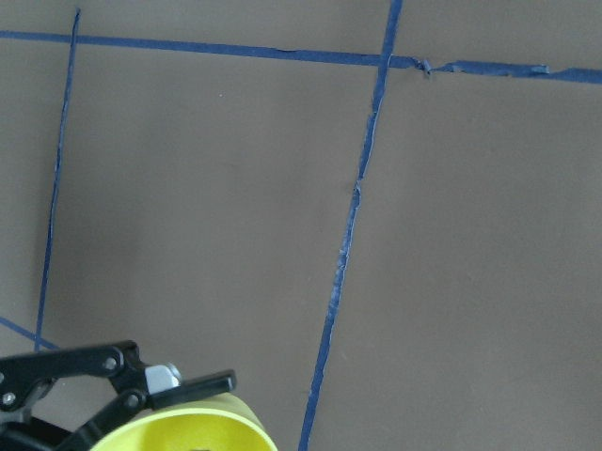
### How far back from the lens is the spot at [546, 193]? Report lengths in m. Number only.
0.328

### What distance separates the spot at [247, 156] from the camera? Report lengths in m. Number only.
0.438

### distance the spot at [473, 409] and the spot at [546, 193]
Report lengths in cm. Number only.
18.3

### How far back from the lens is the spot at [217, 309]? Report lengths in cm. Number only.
46.0

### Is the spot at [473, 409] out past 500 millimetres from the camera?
no

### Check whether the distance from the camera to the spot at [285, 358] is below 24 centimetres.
no

